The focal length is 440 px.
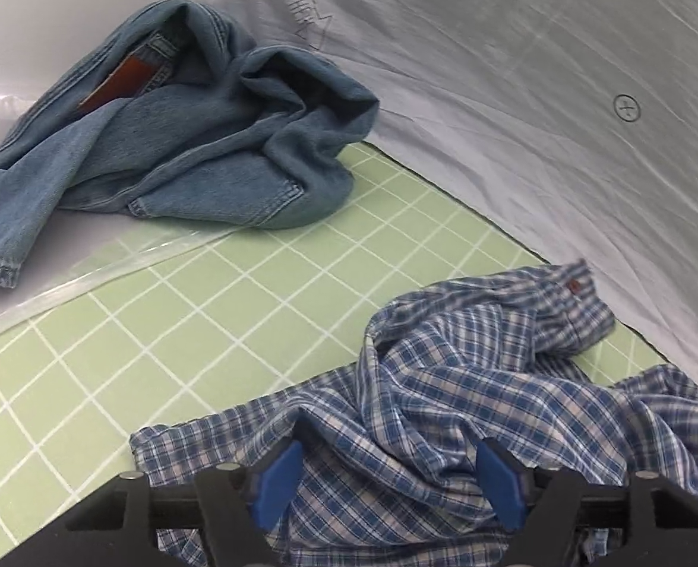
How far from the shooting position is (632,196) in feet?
1.290

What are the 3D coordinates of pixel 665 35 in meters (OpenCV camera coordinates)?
(0.276, -0.242, 0.282)

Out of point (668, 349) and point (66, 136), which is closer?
point (66, 136)

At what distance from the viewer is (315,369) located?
0.277 meters

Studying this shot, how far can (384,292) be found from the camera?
1.114ft

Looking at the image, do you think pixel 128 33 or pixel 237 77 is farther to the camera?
pixel 237 77

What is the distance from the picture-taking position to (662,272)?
398 mm

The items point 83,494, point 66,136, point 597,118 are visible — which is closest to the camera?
point 83,494

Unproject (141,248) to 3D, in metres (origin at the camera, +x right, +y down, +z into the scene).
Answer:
(-0.158, -0.030, 0.312)

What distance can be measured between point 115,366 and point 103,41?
271 mm

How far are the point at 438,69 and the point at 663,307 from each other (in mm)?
369

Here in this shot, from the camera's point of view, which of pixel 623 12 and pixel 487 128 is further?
pixel 487 128

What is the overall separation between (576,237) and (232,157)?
0.356 metres

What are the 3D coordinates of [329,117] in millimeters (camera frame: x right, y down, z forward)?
(-19, -150, 381)

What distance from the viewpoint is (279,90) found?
353 mm

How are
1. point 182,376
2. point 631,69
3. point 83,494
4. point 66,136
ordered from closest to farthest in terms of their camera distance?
point 83,494
point 182,376
point 66,136
point 631,69

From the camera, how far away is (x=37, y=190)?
0.885 ft

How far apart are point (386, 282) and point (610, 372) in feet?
0.720

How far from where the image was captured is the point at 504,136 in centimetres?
45.2

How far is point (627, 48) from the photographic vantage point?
0.317 m

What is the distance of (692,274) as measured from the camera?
1.225 ft

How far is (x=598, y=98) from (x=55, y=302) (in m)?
0.504

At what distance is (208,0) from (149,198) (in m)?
0.420
